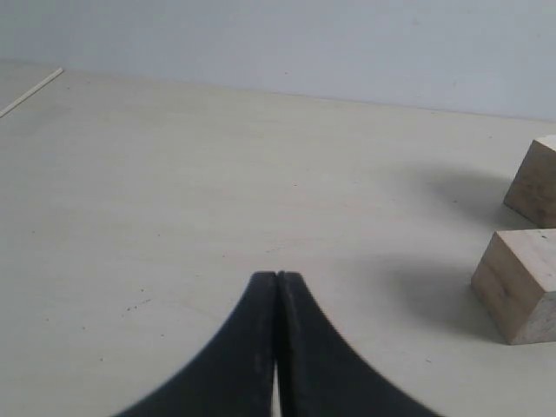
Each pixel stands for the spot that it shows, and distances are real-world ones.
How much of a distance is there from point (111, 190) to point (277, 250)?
18.6 centimetres

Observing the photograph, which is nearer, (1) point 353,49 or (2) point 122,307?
(2) point 122,307

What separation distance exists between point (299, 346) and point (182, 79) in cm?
64.9

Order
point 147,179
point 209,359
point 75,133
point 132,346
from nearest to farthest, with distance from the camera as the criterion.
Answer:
point 209,359
point 132,346
point 147,179
point 75,133

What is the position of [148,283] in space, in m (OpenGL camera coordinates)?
(-0.102, -0.075, -0.342)

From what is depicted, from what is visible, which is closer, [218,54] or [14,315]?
[14,315]

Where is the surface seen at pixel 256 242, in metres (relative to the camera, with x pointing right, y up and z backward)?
(-0.018, -0.049, -0.388)

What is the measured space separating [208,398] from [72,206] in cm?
40.0

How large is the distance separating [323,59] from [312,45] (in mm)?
27

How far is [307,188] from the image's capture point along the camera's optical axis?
1.520 ft

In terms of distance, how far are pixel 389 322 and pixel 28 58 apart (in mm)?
679

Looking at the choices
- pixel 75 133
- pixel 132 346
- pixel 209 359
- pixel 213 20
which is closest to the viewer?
pixel 209 359

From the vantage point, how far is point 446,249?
1.293 feet

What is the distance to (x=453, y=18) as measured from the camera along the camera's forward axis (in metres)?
0.591

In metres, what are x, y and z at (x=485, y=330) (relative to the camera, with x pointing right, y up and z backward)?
(0.154, -0.104, -0.319)

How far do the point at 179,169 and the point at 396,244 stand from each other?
244mm

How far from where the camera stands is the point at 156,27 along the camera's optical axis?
0.637 metres

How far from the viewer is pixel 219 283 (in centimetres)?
34.6

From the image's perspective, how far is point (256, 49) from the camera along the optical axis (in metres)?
0.638

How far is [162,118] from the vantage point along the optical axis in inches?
22.60

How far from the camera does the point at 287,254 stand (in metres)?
0.379

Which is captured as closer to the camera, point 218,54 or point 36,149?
point 36,149

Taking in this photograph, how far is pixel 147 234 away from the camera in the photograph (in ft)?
1.275
